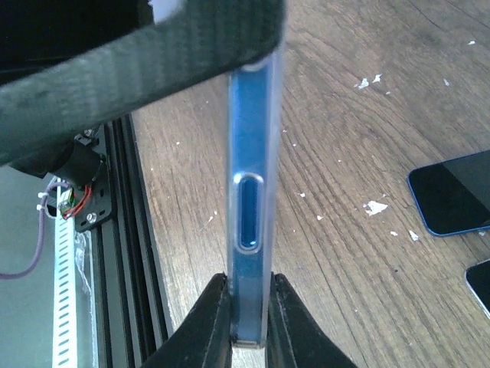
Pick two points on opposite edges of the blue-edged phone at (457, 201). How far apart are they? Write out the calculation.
Actual size: about 7.0 cm
Edges: (447, 161), (465, 231)
Apparent size = sqrt((465 - 447)^2 + (231 - 161)^2) = 72 px
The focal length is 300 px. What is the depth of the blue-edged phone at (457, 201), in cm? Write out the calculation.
Depth = focal length * actual size / apparent size = 300 * 7.0 / 72 = 29.2 cm
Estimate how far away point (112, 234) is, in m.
0.420
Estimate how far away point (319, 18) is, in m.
0.449
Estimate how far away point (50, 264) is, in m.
0.445
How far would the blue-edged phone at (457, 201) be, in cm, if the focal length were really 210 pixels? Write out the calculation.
Depth = focal length * actual size / apparent size = 210 * 7.0 / 72 = 20.4 cm
